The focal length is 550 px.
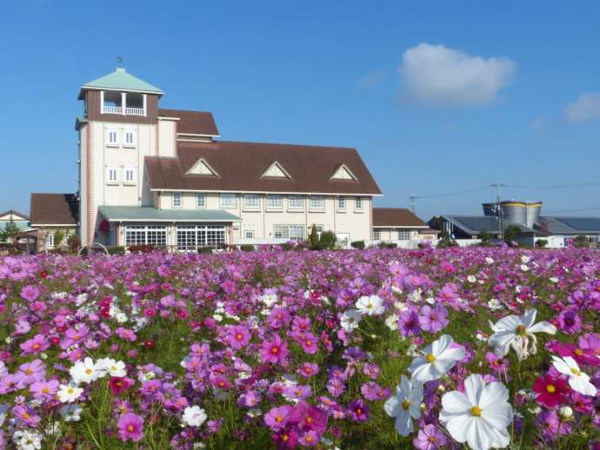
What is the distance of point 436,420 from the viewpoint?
1.43m

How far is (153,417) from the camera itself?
2105 mm

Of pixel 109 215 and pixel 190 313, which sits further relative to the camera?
pixel 109 215

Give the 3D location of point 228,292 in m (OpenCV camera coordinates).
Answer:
(-0.54, 0.51, 4.16)

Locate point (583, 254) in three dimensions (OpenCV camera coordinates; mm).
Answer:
(3782, 389, 7367)

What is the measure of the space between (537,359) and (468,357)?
54.8 inches

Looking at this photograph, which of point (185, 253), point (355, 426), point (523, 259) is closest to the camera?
point (355, 426)

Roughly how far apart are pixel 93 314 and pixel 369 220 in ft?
134

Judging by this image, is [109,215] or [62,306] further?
[109,215]

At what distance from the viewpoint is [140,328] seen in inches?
143

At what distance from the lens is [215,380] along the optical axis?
222 cm

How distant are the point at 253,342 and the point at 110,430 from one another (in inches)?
44.6

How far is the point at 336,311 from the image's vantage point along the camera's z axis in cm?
321

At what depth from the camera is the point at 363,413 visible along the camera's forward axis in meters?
1.86

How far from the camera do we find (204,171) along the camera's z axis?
3975 centimetres

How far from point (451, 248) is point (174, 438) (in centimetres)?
828

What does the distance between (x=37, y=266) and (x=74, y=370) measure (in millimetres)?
4757

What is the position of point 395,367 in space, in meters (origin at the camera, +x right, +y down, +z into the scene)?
(0.48, 0.71, 2.75)

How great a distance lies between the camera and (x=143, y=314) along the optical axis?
370 cm

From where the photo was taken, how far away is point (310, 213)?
41.9 meters

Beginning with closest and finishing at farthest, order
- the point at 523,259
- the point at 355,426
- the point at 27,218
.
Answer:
the point at 355,426, the point at 523,259, the point at 27,218

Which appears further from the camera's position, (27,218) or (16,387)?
(27,218)

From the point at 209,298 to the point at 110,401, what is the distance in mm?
1641
